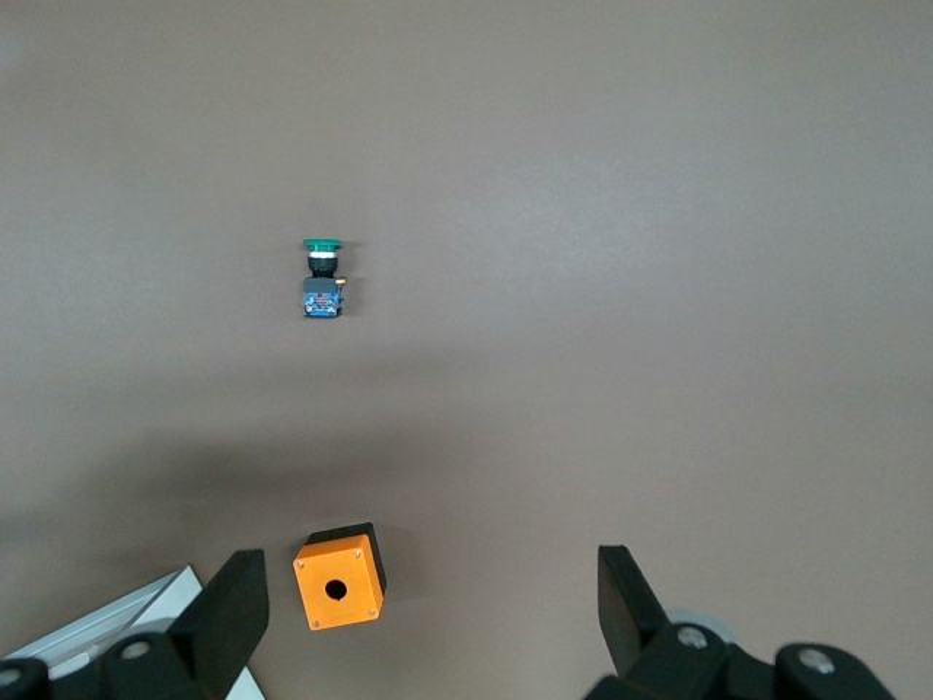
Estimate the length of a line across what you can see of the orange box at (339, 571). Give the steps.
True size ≈ 9.7 cm
Edge pixels: (331, 529), (349, 622)
Size in the image = √((349 − 331)² + (622 − 529)²) = 95 px
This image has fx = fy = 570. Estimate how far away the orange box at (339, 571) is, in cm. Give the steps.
Depth = focal length × true size / size in the image = 570 × 9.7 / 95 = 58.2 cm
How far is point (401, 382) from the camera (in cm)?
60.5
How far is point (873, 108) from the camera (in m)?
0.563
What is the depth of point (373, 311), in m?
0.596
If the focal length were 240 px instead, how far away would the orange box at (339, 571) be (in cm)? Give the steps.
Depth = focal length × true size / size in the image = 240 × 9.7 / 95 = 24.5 cm
